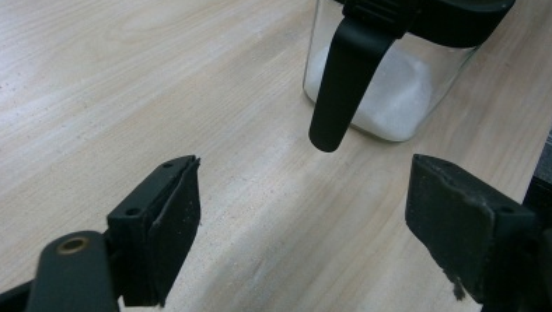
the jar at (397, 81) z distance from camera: 13.6 centimeters
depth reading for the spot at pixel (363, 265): 13.3 centimeters
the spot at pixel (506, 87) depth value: 20.2 centimeters
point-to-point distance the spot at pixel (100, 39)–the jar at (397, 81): 19.0 centimeters
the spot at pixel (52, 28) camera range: 20.5 centimeters
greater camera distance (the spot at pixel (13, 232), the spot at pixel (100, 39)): the spot at pixel (100, 39)
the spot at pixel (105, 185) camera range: 14.6 centimeters
